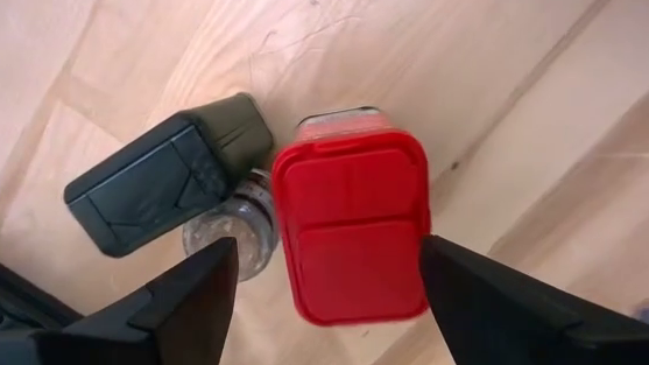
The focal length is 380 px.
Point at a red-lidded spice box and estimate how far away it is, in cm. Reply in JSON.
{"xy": [353, 227], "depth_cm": 11.7}
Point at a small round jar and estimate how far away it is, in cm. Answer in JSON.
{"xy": [239, 227], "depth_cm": 15.0}
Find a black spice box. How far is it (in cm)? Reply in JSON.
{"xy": [164, 185], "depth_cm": 11.9}
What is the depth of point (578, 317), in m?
0.060
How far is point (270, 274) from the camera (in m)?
0.217
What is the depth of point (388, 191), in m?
0.113
